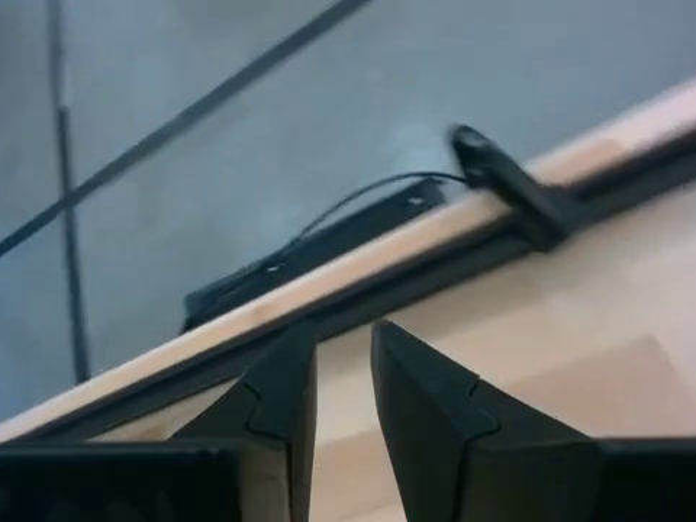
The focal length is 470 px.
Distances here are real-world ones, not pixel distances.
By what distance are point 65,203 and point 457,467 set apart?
2183 millimetres

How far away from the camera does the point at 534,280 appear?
0.238 metres

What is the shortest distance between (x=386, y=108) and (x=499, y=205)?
1.178 m

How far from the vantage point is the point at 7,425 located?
359 millimetres

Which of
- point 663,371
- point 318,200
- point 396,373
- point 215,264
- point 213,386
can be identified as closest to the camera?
point 396,373

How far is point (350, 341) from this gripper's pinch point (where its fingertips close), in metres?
0.161

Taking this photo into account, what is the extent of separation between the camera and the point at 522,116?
117.3 centimetres

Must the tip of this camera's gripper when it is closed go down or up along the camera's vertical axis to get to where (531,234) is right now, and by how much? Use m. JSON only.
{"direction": "up", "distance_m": 0.031}

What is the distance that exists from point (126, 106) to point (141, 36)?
338 millimetres

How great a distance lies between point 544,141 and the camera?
1.131m

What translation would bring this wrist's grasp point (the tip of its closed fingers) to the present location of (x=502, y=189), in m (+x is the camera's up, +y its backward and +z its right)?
(0.052, -0.116, 0.070)

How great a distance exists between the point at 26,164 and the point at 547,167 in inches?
97.14

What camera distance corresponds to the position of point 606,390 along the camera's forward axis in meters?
0.215

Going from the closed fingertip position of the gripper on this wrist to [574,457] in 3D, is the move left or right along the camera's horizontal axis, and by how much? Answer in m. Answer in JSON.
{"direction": "right", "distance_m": 0.017}

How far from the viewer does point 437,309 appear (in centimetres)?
25.3

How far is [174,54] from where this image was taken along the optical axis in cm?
182.9

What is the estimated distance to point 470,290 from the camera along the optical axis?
0.817ft

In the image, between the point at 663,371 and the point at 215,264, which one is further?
the point at 215,264

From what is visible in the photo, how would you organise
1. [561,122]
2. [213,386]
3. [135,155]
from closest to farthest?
[213,386]
[561,122]
[135,155]

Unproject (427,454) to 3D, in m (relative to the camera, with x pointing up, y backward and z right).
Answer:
(-0.030, -0.074, 0.012)

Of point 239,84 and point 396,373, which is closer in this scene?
point 396,373

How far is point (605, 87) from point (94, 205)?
1733 millimetres

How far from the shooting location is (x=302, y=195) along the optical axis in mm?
1379

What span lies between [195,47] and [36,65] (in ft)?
3.636

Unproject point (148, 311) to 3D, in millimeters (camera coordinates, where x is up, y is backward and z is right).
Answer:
(-164, -1503, -657)

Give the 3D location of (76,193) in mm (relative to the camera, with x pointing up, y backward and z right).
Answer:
(280, -1860, -1126)

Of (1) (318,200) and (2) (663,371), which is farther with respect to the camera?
(1) (318,200)
